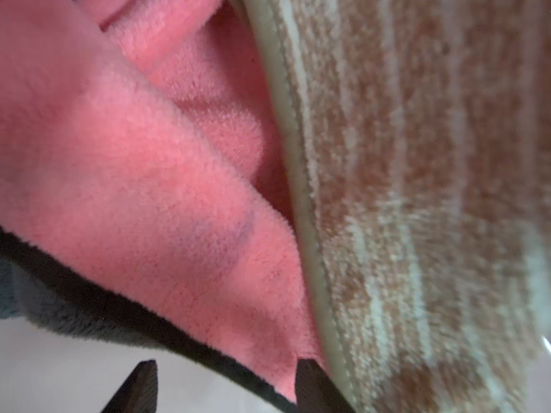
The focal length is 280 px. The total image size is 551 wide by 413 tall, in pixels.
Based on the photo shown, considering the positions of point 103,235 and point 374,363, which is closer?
point 103,235

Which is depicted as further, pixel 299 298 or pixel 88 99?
pixel 299 298

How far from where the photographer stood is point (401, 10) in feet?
0.25

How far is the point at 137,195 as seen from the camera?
2.94 inches

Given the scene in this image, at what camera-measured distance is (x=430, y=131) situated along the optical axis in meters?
0.08

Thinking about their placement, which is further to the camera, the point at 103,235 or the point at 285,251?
the point at 285,251

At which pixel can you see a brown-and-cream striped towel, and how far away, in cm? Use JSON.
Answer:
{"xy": [435, 187], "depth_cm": 8.0}

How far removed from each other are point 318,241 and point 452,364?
4.9 centimetres

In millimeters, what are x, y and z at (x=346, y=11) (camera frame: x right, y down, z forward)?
(17, -46, 79)

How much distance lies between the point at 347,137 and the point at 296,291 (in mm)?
48

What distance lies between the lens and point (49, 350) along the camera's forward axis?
101 millimetres

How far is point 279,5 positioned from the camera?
0.08 meters

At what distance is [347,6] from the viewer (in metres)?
0.08

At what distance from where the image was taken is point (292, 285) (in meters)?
0.10

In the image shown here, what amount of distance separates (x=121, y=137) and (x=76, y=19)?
0.03 meters

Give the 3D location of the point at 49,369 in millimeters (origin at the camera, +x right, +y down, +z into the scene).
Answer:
(-94, 64, 101)

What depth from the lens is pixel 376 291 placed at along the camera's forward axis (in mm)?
91

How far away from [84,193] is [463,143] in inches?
3.75
